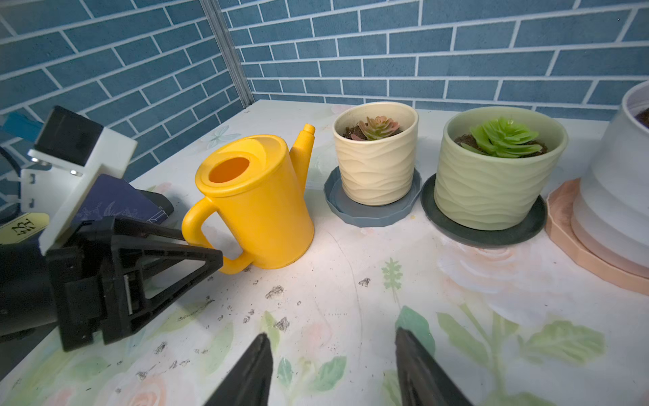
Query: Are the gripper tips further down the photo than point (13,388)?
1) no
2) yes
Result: 1
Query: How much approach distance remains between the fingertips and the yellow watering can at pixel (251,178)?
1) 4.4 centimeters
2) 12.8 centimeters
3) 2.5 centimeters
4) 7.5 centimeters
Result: 2
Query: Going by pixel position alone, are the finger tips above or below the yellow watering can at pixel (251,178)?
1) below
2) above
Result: 1
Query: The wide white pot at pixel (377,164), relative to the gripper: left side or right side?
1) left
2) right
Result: 2
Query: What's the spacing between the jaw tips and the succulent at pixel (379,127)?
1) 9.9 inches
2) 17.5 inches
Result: 1
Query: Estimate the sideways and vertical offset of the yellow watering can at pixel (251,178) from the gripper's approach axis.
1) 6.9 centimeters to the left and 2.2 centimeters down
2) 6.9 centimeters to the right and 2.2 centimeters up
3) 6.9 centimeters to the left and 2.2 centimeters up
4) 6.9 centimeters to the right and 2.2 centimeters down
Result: 3
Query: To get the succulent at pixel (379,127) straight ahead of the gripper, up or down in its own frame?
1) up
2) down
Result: 1
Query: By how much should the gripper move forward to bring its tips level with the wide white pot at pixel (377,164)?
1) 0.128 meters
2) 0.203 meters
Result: 2
